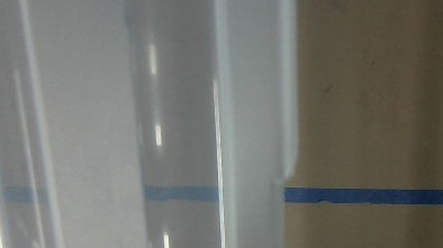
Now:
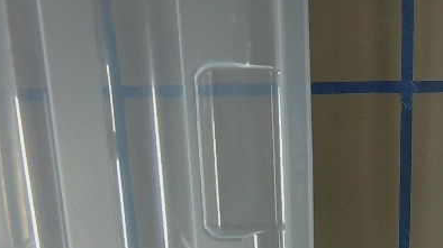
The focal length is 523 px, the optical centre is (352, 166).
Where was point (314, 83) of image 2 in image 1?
[384, 190]
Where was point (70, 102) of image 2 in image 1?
[72, 202]
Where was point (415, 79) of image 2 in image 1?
out of view
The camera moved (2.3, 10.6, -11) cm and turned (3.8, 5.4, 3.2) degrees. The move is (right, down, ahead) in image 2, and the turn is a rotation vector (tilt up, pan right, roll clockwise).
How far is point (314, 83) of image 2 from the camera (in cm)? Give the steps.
Same point in image 1: (384, 190)
Lens distortion: small
Without the rotation = (384, 190) rotated by (-3.8, -5.4, -3.2) degrees = (337, 224)
Parallax in y = 224 - 83 = 141 px
Pixels from centre = 224 - 166 = 58 px
Depth = (focal length · move down - pixels from centre · move ahead) / parallax = (523 · 10.6 - 58 · (-11)) / 141 = (5543.8 - (-638)) / 141 = 6181.8 / 141 = 43.8 cm
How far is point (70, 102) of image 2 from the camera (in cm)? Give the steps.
Same point in image 1: (72, 202)
Lens distortion: small
Without the rotation = (72, 202) rotated by (-3.8, -5.4, -3.2) degrees = (6, 258)
Parallax in y = 258 - 102 = 156 px
Pixels from centre = 258 - 166 = 92 px
Depth = (focal length · move down - pixels from centre · move ahead) / parallax = (523 · 10.6 - 92 · (-11)) / 156 = (5543.8 - (-1012)) / 156 = 6555.8 / 156 = 42.0 cm
